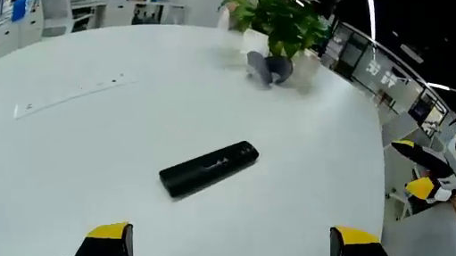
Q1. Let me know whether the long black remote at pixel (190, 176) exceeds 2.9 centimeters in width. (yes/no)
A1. Yes

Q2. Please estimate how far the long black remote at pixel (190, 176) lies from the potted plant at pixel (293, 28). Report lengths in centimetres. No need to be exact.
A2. Around 54 centimeters

